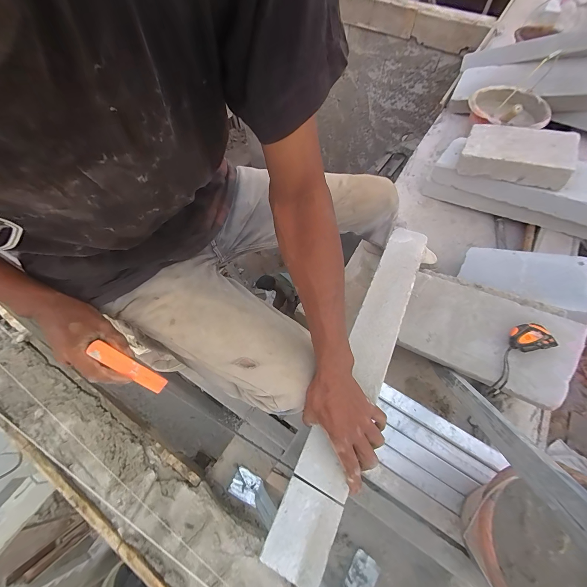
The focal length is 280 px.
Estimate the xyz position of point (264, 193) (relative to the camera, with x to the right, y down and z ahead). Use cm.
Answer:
(-5.5, -18.6, 51.3)

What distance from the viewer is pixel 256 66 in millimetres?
201

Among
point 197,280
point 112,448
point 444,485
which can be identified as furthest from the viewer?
point 112,448

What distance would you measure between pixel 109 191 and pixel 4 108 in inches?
3.48

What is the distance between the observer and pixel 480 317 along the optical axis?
0.666 meters

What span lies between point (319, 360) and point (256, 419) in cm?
33.5

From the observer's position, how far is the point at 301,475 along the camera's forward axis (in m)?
0.367

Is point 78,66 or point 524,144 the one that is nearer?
point 78,66

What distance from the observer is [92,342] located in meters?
0.364

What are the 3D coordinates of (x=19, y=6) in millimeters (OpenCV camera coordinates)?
(-120, -126, 121)

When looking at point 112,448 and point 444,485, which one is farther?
point 112,448

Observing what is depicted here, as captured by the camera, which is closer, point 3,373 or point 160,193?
point 160,193

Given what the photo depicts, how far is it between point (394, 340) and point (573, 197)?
0.911m

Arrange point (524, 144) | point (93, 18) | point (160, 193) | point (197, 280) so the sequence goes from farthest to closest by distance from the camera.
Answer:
1. point (524, 144)
2. point (197, 280)
3. point (160, 193)
4. point (93, 18)

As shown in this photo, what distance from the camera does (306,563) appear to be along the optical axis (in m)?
0.320

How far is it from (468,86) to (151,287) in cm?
170.8

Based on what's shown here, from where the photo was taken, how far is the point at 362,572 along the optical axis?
580mm

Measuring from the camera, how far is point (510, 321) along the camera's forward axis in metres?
0.630

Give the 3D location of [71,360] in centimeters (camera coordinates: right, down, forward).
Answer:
(-28.1, 8.5, 35.0)

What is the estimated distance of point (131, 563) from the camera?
53.3 centimetres

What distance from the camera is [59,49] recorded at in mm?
141

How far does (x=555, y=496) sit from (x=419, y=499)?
34.8 cm
